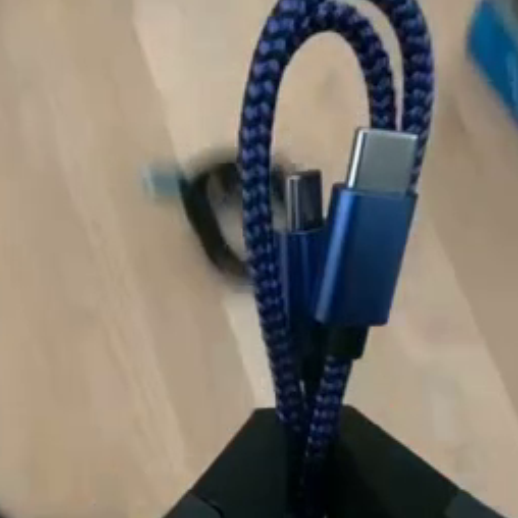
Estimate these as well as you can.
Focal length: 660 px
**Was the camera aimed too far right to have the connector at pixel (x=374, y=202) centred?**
no

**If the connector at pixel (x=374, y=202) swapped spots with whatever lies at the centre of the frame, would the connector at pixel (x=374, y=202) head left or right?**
left

